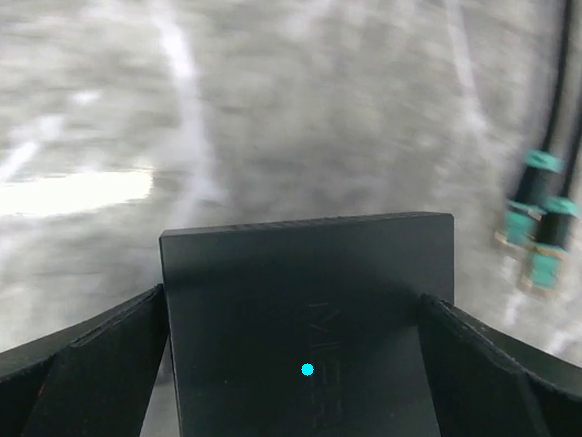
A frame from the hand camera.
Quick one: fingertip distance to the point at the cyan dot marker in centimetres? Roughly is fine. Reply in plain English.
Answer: approx 2 centimetres
